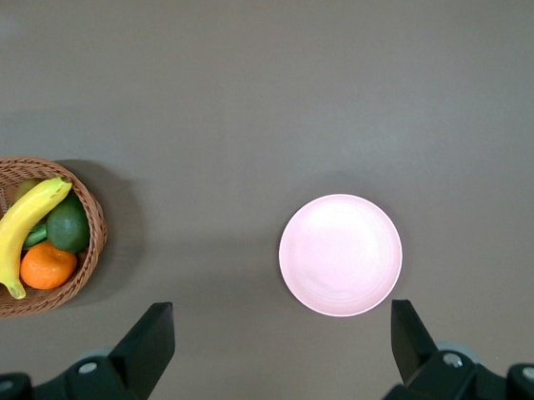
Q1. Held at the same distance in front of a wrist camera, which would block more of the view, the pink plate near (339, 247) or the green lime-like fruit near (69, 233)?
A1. the pink plate

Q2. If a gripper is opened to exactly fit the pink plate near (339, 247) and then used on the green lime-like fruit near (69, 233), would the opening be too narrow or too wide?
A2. too wide

